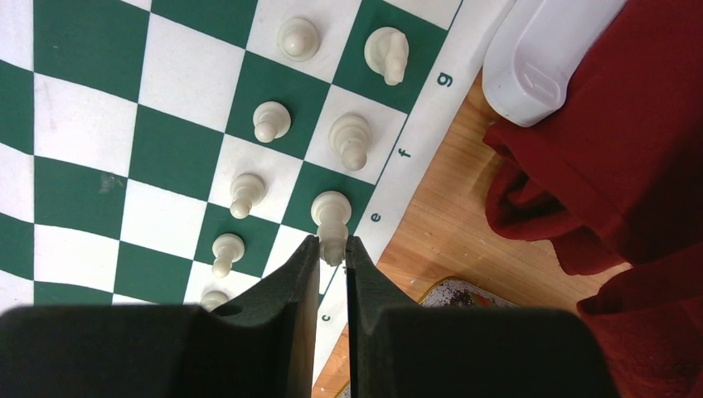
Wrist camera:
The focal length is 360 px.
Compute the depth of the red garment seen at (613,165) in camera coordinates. Looks like 11.9 centimetres.
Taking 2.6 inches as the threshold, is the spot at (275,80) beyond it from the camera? Yes.
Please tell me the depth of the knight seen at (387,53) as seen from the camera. 13.0 centimetres.
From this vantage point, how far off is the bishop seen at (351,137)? 15.3 centimetres or so.
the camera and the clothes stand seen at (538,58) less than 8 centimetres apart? No.
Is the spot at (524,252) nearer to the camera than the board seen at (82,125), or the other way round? Pretty sure it's the board seen at (82,125).
